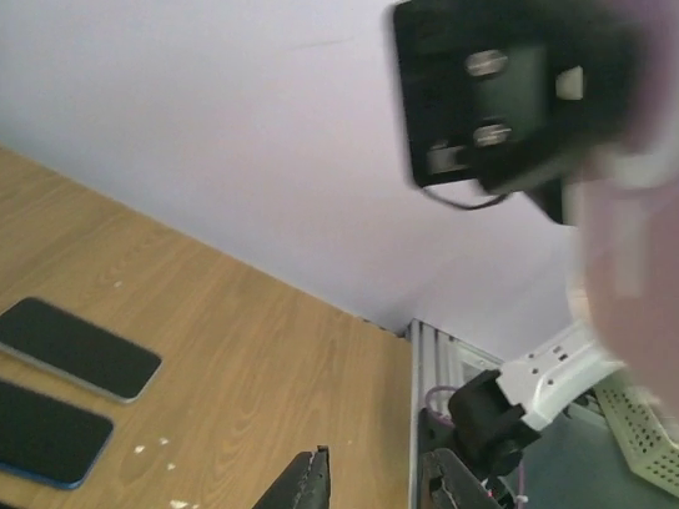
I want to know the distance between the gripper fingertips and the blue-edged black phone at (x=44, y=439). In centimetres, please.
39.9 centimetres

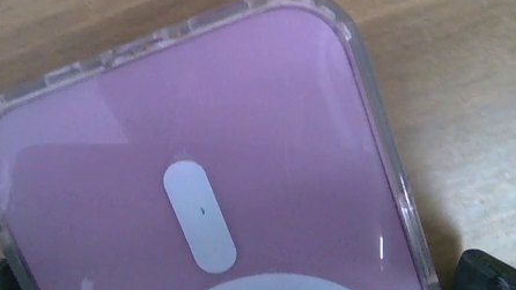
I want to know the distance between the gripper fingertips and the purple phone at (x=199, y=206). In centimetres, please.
2.7 centimetres

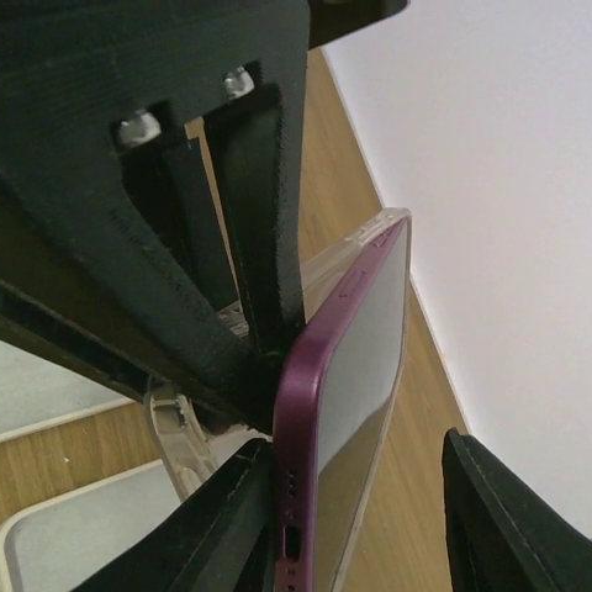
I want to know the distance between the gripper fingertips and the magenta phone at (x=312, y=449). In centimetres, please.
2.1 centimetres

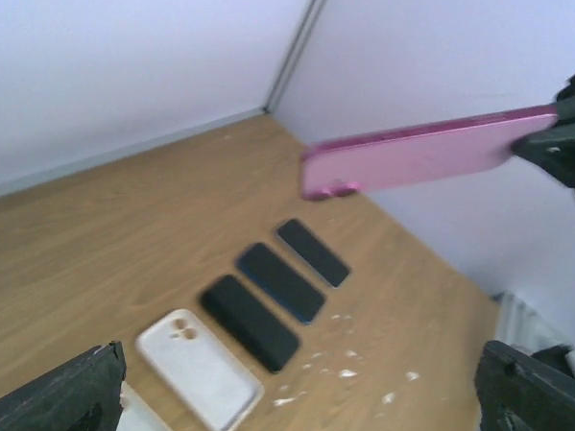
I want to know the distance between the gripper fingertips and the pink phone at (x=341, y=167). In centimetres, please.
14.6 centimetres

